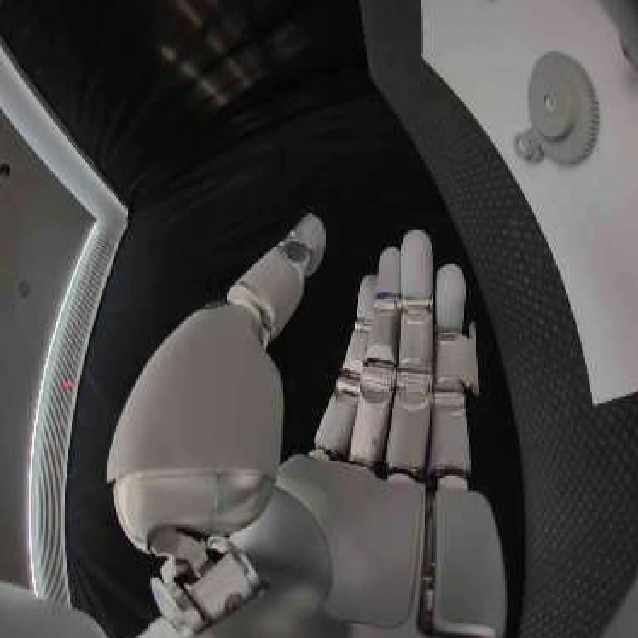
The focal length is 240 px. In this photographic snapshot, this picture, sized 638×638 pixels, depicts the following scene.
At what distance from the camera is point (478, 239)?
25.0cm

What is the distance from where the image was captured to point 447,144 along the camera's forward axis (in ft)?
0.861

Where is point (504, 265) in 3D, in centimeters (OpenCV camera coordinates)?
(20.1, -4.7, 20.5)

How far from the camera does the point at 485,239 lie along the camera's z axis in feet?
0.767

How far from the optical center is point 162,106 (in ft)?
3.154

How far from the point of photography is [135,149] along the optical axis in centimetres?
116.1

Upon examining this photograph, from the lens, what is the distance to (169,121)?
3.448 ft

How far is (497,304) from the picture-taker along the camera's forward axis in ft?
0.758

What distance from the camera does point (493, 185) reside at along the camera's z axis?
193 mm

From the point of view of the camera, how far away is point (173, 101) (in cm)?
95.1
